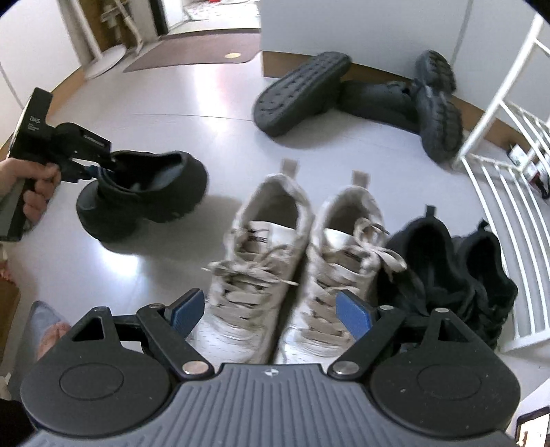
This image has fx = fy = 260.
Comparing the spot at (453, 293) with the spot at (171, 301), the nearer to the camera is the spot at (453, 293).
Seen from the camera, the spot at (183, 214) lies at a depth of 33.0cm.
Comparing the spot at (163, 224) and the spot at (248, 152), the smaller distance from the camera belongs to the spot at (163, 224).
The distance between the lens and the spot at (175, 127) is 53.5cm.
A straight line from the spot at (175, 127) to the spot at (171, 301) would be 40.7cm long.
